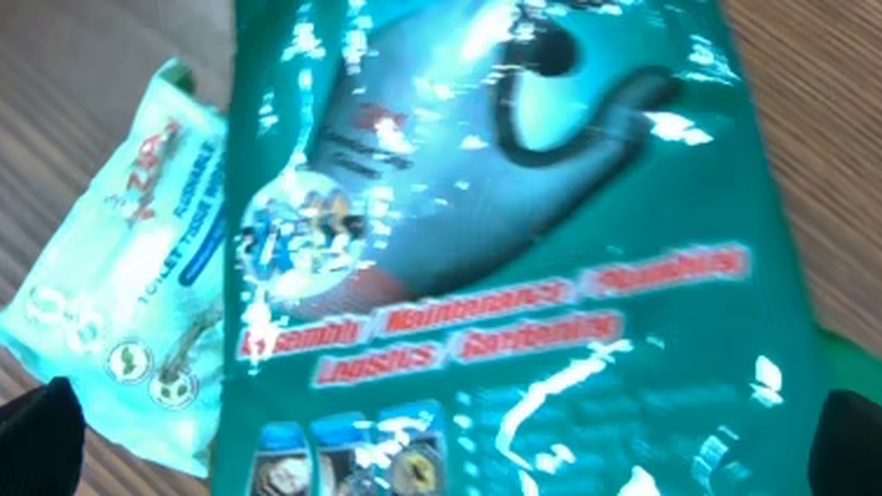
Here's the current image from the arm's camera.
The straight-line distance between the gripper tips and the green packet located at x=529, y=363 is 7.1 centimetres.
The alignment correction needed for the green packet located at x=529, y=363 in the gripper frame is 1.7 centimetres to the right and 3.8 centimetres down.
